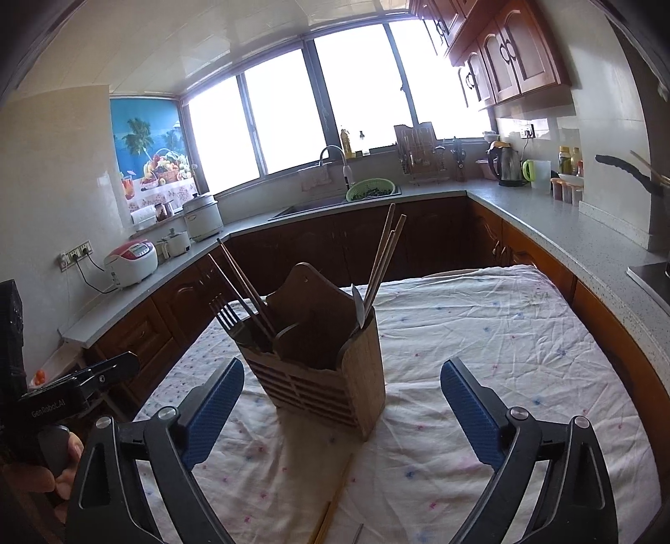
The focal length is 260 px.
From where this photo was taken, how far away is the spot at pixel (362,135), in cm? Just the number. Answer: 163.6
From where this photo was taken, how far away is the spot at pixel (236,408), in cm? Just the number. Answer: 33.0
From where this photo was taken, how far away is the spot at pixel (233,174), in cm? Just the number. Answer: 209.4
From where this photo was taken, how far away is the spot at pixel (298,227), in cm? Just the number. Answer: 143.2
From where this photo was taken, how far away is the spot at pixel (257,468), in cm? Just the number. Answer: 23.9
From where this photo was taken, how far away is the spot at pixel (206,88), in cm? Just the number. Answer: 163.6
